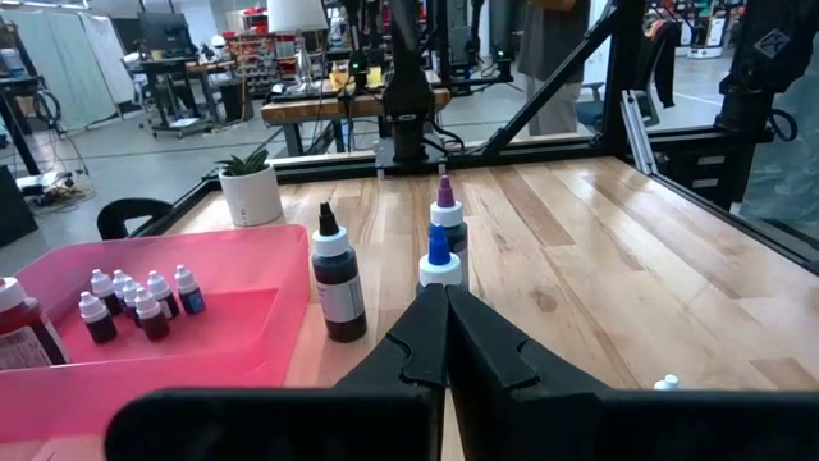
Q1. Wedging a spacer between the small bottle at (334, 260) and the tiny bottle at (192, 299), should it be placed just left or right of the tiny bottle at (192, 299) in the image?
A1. right

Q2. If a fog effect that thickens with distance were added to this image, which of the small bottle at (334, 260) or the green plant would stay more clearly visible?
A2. the small bottle

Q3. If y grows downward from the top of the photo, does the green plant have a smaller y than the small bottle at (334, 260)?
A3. yes

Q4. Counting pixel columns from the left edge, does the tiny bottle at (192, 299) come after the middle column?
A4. no

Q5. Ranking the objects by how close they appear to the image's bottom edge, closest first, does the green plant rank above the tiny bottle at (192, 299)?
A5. no

